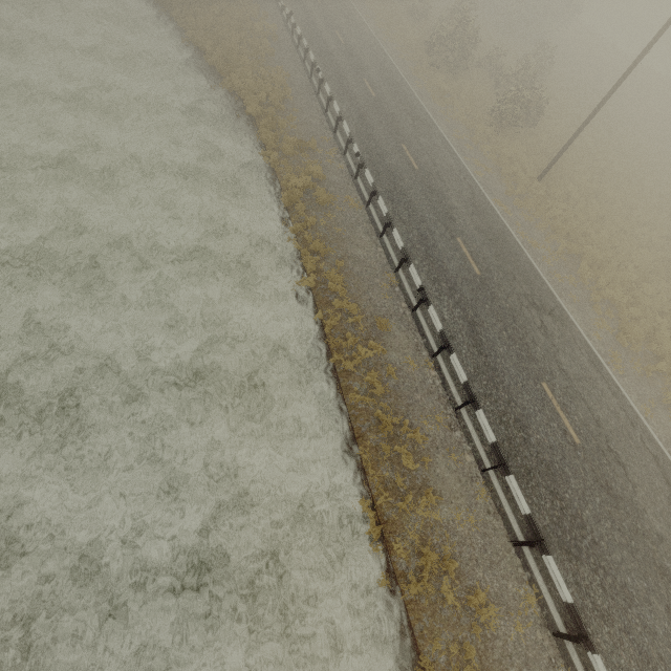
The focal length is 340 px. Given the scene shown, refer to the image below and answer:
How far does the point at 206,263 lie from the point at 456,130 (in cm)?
1895

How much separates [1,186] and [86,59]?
10663mm

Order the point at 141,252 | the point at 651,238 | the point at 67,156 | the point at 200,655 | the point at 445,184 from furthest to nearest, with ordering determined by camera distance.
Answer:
the point at 651,238 → the point at 445,184 → the point at 67,156 → the point at 141,252 → the point at 200,655

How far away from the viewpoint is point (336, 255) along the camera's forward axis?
13883mm

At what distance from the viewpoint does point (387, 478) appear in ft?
31.9

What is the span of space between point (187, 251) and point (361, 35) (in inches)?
1013

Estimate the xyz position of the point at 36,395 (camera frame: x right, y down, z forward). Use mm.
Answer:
(-8427, 1697, 9445)

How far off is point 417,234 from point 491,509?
11161 mm

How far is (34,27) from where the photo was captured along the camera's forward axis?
1867 cm

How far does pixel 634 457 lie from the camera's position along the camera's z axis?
11.6 meters

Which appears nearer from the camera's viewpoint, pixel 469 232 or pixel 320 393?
pixel 320 393

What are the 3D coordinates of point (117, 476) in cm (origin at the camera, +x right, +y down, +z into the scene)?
(-573, 372, 884)

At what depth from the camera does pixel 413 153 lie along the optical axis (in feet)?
61.7

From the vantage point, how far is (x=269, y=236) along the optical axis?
1426cm

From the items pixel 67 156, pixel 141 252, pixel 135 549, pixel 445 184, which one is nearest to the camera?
pixel 135 549

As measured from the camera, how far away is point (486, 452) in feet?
34.7

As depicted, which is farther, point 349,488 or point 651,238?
point 651,238

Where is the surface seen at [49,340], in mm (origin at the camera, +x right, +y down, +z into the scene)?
(-8782, 145, 10312)

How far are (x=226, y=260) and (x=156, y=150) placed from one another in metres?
7.43

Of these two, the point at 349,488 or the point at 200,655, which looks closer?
the point at 200,655

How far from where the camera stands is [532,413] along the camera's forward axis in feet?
37.9

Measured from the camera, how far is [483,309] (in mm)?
13656
